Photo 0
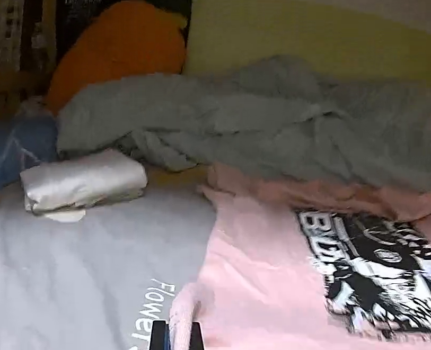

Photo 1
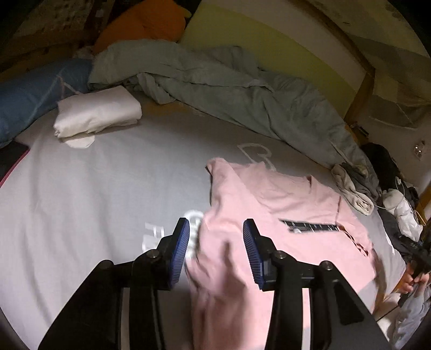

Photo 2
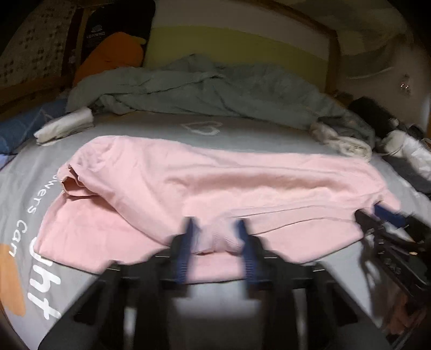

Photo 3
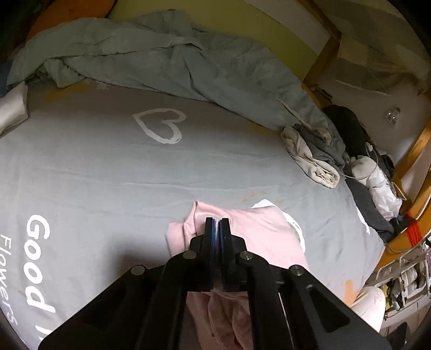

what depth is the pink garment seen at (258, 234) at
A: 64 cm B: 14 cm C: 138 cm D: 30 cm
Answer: B
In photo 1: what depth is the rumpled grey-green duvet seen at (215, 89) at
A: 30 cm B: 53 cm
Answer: B
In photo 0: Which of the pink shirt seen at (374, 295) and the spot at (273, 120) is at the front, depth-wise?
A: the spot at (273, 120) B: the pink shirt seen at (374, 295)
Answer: B
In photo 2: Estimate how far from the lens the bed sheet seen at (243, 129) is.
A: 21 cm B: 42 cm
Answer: B
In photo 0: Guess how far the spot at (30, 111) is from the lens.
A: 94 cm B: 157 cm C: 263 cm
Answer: A
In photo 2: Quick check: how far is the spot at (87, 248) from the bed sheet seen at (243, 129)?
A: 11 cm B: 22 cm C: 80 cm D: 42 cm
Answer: D
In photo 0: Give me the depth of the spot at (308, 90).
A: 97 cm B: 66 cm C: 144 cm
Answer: A
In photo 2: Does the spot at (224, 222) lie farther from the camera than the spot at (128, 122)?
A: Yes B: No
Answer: B
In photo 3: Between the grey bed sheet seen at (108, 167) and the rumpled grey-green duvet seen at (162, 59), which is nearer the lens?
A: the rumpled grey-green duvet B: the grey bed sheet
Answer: B
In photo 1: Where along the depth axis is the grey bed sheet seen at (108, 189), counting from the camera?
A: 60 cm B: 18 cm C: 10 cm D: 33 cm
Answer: B
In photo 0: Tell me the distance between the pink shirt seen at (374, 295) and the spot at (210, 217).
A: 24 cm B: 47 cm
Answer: A
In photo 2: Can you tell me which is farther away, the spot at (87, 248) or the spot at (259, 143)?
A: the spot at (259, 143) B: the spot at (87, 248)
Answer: A
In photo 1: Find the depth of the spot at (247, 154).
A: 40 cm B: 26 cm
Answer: A
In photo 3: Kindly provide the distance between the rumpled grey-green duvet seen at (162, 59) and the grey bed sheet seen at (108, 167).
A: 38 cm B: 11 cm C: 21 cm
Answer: A
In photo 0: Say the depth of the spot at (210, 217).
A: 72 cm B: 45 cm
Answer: B
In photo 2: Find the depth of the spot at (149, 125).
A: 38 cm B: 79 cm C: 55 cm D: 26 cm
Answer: A
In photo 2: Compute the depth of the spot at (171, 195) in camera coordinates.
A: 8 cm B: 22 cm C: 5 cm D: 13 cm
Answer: D
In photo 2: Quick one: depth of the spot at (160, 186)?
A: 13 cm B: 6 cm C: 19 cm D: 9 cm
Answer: A
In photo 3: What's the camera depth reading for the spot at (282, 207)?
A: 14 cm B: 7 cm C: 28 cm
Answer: C
